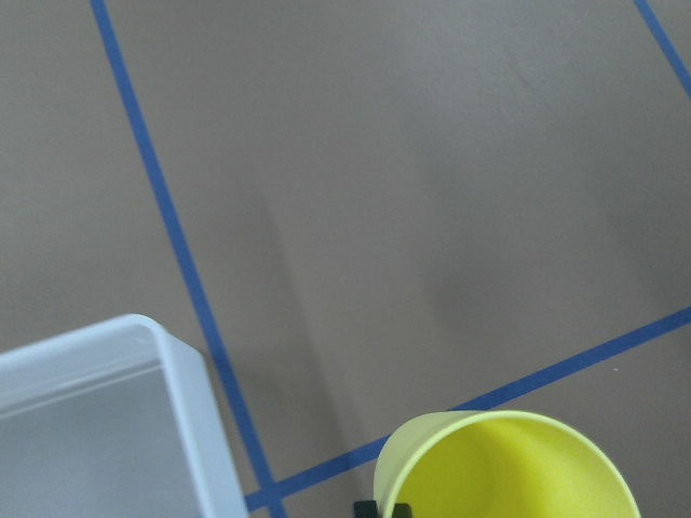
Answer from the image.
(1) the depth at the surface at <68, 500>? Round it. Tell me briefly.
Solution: That's 31 cm.
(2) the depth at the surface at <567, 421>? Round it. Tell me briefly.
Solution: That's 33 cm.
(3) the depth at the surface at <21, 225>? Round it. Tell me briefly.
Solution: That's 34 cm.
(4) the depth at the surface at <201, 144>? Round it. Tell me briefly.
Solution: That's 36 cm.
